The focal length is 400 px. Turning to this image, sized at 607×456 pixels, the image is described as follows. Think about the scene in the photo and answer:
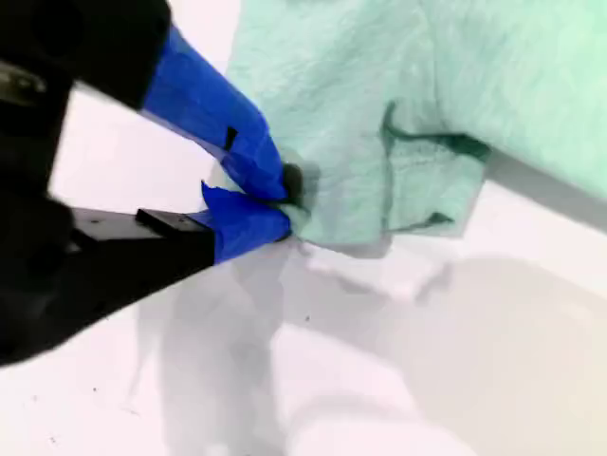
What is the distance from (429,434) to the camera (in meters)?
0.107

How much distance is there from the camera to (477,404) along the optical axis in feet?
0.336
